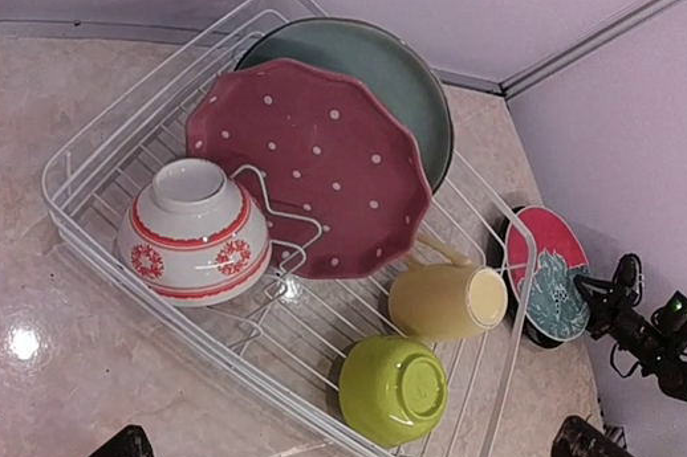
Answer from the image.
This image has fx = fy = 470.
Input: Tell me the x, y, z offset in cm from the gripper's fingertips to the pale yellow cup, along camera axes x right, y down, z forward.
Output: 9.6, 2.0, 31.2
